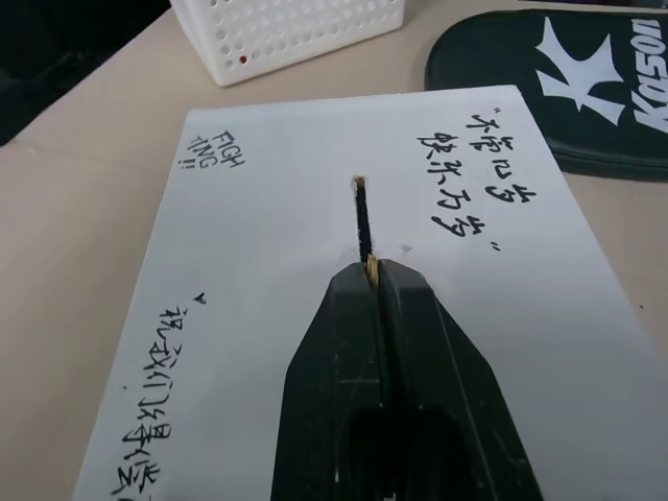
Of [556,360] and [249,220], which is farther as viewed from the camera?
[249,220]

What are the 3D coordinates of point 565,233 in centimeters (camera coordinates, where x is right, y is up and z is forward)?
(6.9, 0.6, 12.4)

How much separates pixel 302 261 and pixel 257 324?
2.4cm

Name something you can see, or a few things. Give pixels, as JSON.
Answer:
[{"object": "gold coin", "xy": [370, 269]}]

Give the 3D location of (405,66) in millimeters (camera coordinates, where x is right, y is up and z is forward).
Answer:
(69, 187, 412)

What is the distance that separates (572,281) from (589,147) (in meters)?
0.246

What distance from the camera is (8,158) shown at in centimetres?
38.6

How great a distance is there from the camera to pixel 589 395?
9.4 centimetres

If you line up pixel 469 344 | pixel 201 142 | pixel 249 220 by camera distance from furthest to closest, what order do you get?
pixel 201 142, pixel 249 220, pixel 469 344

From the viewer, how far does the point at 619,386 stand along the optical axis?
0.095 metres

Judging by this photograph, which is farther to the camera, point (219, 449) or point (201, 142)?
point (201, 142)

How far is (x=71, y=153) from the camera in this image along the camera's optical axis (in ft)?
1.248

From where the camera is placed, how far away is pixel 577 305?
0.358 ft

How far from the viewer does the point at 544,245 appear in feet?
0.400

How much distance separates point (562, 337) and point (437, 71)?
1.081ft

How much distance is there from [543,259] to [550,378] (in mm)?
37

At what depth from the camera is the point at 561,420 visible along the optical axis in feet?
0.296

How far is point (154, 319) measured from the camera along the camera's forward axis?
4.32 inches
